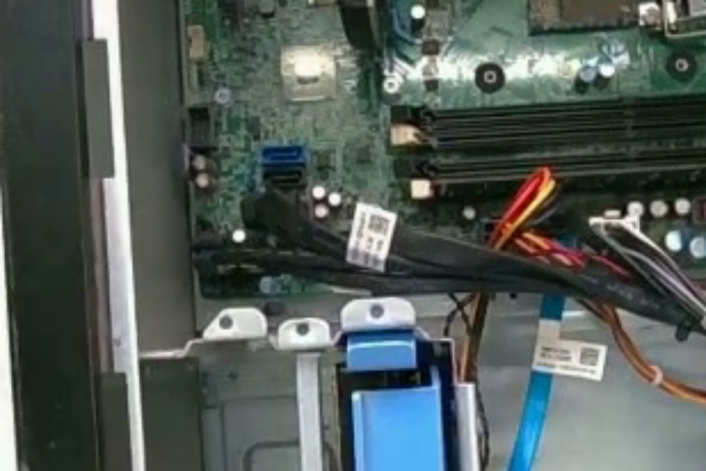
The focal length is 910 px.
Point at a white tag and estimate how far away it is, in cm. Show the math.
Position in the image: (373, 225)
Opposite edges: (364, 265), (378, 205)
Apparent span = √((378 - 364)² + (265 - 205)²) = 62 px
True span ≈ 2.0 cm
Distance from the camera = focal length · true span / apparent span = 910 · 2.0 / 62 = 29.4 cm
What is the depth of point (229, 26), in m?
0.36
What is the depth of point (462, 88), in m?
0.36
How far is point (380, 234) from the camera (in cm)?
28.1
